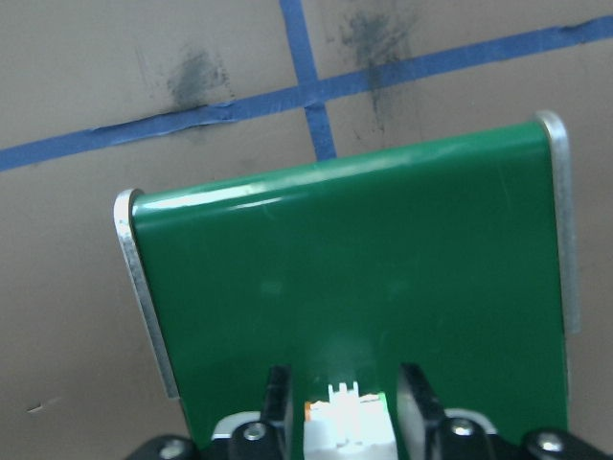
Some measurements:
[request] Which is the more distant of the point at <261, 115> and the point at <255, 237>?
[reply] the point at <261, 115>
[request] Tell me how far into the scene the point at <479, 103> sits, measured from the camera.
[reply] 8.6 inches
[request] Length of the straight line joining the point at <308, 347> and the point at <400, 436>?
[reply] 2.0 inches
[request] Which is nearer in depth, the point at <308, 347> or the point at <93, 293>?
[reply] the point at <308, 347>
[request] I'd like to know the distance between the point at <93, 293> and the point at <479, 103>.
[reply] 8.8 inches
[request] How much distance separates the camera from the point at <234, 357>?
[reply] 6.7 inches
[request] Report the point-to-point distance between the point at <255, 237> and the point at <234, 357>.
[reply] 1.9 inches
[request] For this image, determine the depth of the point at <400, 436>.
[reply] 6.8 inches
